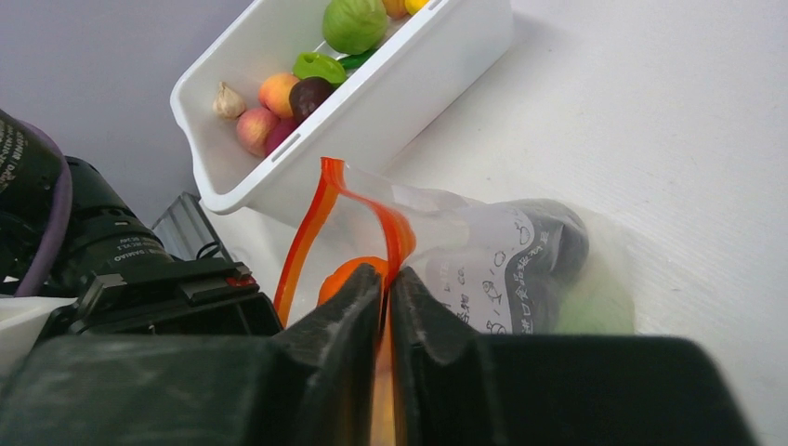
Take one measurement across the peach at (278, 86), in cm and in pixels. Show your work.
Physical size ≈ 5.8 cm
Endpoints: (274, 112), (281, 73)
Size in pixels = sqrt((281 - 274)^2 + (112 - 73)^2) = 40 px
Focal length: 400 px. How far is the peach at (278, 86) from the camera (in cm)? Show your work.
Distance = focal length * physical size / size in pixels = 400 * 5.8 / 40 = 58.0 cm
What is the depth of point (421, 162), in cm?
48.9
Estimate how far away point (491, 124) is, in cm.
46.3
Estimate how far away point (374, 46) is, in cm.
59.3
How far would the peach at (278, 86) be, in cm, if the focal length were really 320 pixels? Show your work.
Distance = focal length * physical size / size in pixels = 320 * 5.8 / 40 = 46.4 cm
